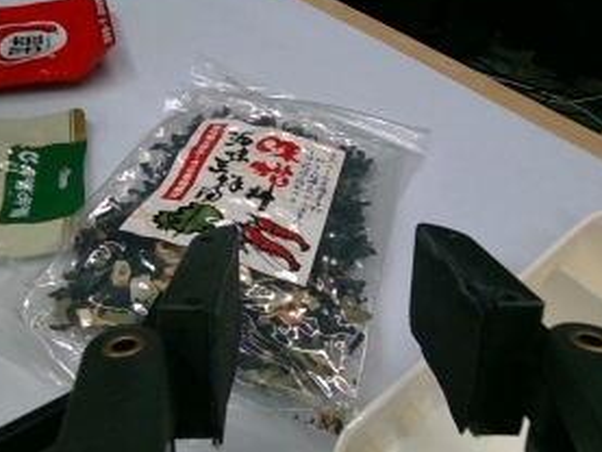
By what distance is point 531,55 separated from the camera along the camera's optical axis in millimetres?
2029

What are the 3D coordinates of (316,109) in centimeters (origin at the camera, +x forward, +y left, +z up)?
(36.3, -1.1, 8.9)

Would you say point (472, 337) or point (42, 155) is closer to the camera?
point (472, 337)

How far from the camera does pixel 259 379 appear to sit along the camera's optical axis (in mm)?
206

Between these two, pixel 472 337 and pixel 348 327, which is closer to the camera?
pixel 472 337

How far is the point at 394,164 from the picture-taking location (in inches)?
13.14

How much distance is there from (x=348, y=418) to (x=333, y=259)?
0.081 metres

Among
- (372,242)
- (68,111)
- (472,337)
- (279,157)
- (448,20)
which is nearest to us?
(472,337)

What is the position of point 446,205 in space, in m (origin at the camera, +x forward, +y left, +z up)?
(0.322, -0.098, 0.014)

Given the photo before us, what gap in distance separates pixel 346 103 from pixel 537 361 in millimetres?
346

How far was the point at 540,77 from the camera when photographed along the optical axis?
1921mm

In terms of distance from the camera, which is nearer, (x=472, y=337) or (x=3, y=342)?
(x=472, y=337)

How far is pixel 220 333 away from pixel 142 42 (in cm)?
42.0

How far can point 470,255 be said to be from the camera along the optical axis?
3.34 inches

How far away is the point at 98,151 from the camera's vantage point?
12.57 inches

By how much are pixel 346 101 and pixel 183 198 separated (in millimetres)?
189

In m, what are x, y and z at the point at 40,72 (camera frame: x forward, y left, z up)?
(0.357, 0.202, 0.118)

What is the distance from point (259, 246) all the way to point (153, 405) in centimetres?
18.9

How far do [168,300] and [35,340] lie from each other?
0.608 ft

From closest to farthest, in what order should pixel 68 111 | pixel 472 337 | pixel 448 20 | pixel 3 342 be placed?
pixel 472 337
pixel 3 342
pixel 68 111
pixel 448 20

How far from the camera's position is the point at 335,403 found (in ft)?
0.676

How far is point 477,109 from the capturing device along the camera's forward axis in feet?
1.350

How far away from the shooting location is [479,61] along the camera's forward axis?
6.395 feet
